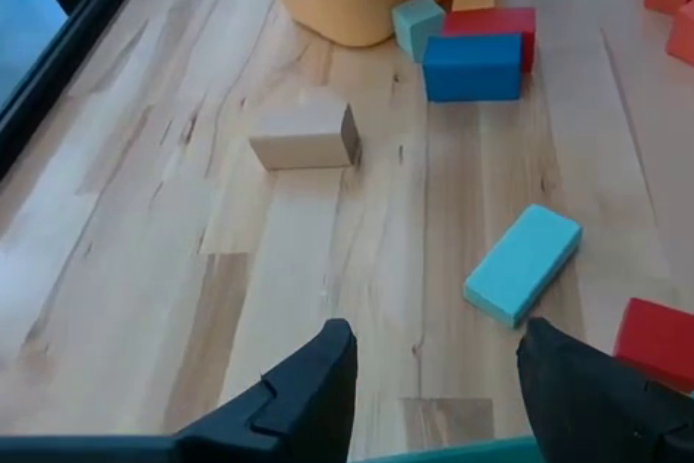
Operator: If this image were projected onto a see-through screen, is the blue block seen at (507, 283) on the right or left for viewers on the projector's side?
Robot: right
Operator: Placing cropped thumbnails of the plain wooden block seen at (305, 136) and the teal block seen at (419, 15) side by side in their original left-to-right order, which would be at the left end, the teal block seen at (419, 15) or the plain wooden block seen at (305, 136)?
Robot: the plain wooden block
Operator: Suppose a radar at the camera lens pinged once. Would the echo off the teal block seen at (419, 15) arrive after the echo off the blue block seen at (507, 283)?
Robot: yes
Operator: To come at the red block seen at (678, 346) from its side facing the gripper, should you approach it from its right or left, in the camera's view?
Robot: left
Operator: When the red block seen at (678, 346) is pulled away from the plain wooden block seen at (305, 136), which side of the red block seen at (678, 346) goes last, left or right?
Robot: left
Operator: Would `dist(the red block seen at (678, 346)) > dist(the teal block seen at (419, 15))` evaluate to true, with dist measured from the camera?
Robot: no
